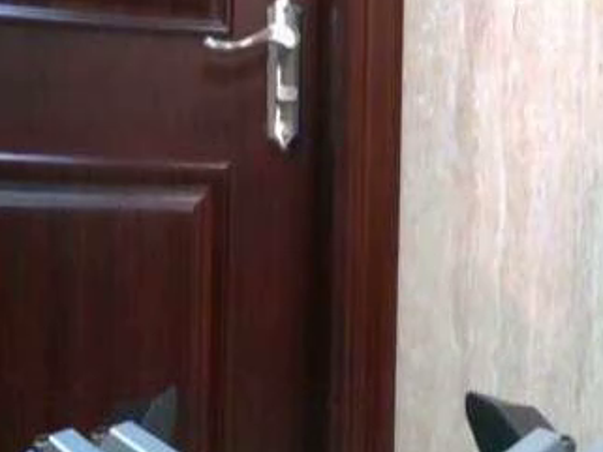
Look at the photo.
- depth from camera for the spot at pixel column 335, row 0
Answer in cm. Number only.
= 74.1
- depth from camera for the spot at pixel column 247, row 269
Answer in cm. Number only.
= 79.0
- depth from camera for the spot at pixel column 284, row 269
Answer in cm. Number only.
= 79.8
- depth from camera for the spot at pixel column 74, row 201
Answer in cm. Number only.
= 75.0
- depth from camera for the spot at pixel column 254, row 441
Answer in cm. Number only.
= 79.7
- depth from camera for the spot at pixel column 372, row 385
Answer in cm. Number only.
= 70.1
